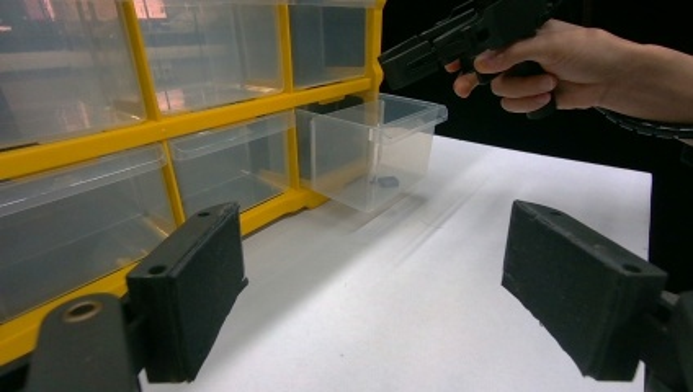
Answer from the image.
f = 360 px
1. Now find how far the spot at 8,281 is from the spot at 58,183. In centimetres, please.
6.4 centimeters.
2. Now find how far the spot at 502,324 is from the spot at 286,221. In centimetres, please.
20.7 centimeters.
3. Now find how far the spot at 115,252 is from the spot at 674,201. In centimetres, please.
94.8 centimeters.
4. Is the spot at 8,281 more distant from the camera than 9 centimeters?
Yes.
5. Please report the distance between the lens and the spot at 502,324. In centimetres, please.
23.9 centimeters.
